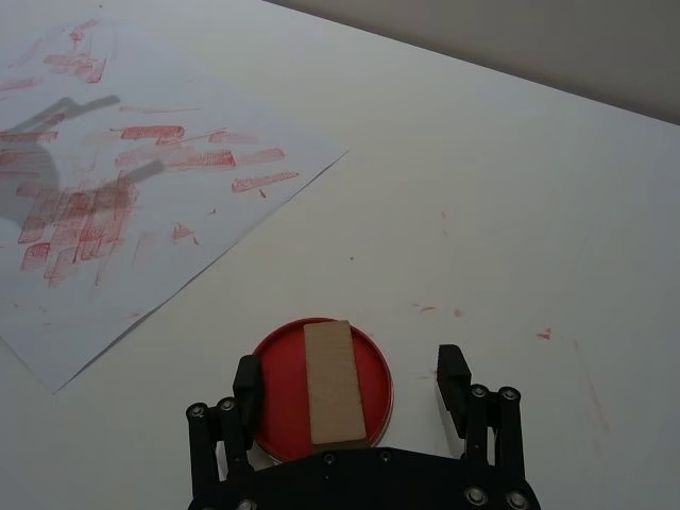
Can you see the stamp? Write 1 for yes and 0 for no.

1

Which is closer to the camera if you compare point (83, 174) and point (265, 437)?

point (265, 437)

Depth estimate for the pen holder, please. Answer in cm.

not visible

